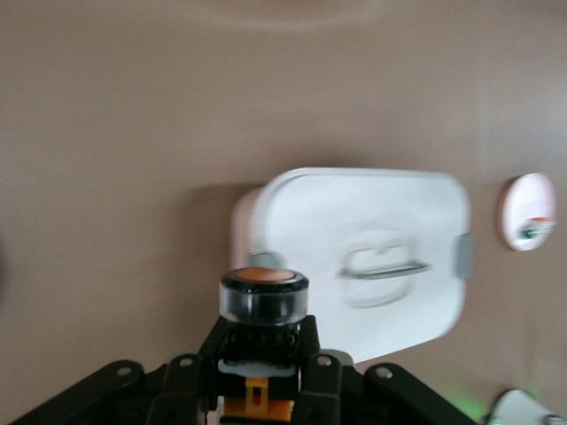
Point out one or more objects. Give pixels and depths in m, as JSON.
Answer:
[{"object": "box", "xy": [364, 257], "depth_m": 0.409}, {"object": "orange switch", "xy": [264, 305], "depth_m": 0.126}, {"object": "small pink plate", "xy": [525, 213], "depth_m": 0.808}]

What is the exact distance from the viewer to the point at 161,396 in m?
0.092

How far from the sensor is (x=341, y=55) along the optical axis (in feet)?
1.777

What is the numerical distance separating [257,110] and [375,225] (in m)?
0.232

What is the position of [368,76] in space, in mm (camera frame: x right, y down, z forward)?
(138, -233, 571)

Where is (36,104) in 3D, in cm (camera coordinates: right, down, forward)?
(-27.3, -12.3, 37.2)

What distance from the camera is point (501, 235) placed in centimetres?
78.9

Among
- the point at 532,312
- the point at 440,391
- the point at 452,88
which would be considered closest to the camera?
the point at 452,88

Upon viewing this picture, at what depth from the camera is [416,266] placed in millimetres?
452

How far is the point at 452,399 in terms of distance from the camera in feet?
2.502

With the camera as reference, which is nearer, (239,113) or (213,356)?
(213,356)

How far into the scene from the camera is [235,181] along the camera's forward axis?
0.483m

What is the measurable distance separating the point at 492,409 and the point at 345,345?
69.5 centimetres

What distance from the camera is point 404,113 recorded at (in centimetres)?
61.6

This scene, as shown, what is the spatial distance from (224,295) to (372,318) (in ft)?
1.097

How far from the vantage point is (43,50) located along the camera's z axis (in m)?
0.370

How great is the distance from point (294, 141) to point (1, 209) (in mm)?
369

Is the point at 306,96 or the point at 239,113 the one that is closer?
the point at 239,113
